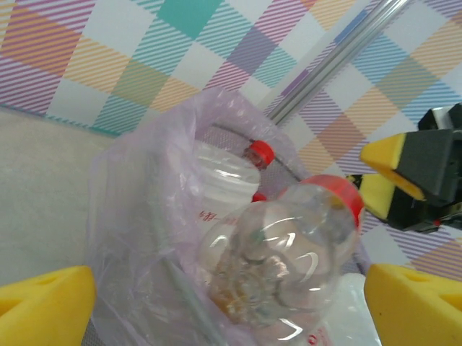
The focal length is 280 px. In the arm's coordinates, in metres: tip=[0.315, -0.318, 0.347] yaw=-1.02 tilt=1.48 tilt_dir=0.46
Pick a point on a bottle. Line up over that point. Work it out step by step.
Bottle: at (244, 263)
Going straight down, the gripper lands: below the image
Gap right in the image ≈ 0.030 m
Gap up in the image ≈ 0.037 m
Image right, in the arm's axes = (cos(yaw), sin(yaw)) = (cos(-1.02), sin(-1.02)) = (0.523, -0.852)
Image up, in the arm's axes = (-sin(yaw), cos(yaw)) = (0.852, 0.523)
Move = gap right × image right + gap up × image up = 0.030 × (0.523, -0.852) + 0.037 × (0.852, 0.523) = (0.047, -0.006) m
Target = tip + move = (0.315, -0.318) + (0.047, -0.006) = (0.362, -0.324) m
Distance to move = √(0.047² + (-0.006)²) = 0.047 m
Lined up already (within 0.02 m)? 0.047 ≥ 0.02, so no
